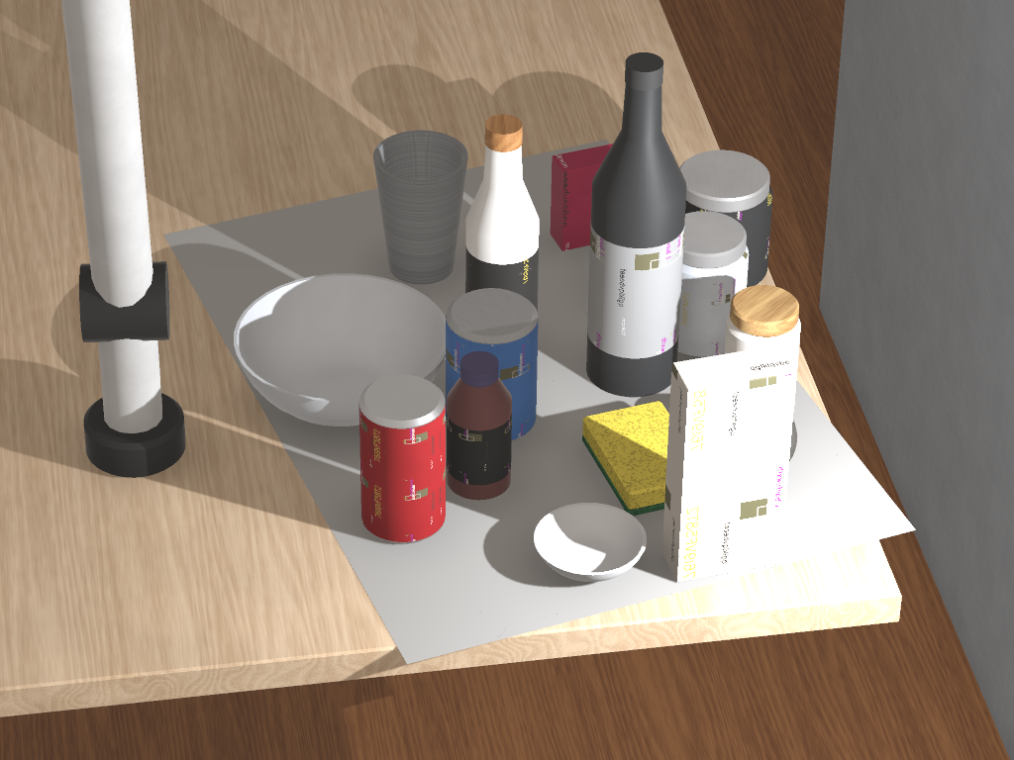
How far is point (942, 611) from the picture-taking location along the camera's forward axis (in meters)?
3.602

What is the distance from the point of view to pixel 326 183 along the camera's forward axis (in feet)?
9.568

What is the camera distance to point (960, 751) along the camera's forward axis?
3.421 meters

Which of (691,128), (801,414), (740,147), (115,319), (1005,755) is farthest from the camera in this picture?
(740,147)

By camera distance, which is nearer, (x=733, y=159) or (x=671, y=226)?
(x=671, y=226)

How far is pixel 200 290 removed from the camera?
9.123 feet

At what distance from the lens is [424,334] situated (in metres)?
2.673

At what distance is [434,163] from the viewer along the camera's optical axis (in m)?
2.788

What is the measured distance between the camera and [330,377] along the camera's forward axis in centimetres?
267.6

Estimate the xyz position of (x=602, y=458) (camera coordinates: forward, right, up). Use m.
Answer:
(2.575, 0.077, -0.063)

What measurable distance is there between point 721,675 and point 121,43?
1444mm

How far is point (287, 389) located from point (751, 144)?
181.2 cm

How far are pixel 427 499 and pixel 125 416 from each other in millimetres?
258

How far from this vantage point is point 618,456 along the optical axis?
2562 mm

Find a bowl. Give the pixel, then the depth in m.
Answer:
[590, 541], 2.510 m

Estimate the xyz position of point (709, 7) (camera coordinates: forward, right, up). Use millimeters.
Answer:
(4657, 293, 540)

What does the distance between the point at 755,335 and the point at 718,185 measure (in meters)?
0.210

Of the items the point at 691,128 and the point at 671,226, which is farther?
the point at 691,128
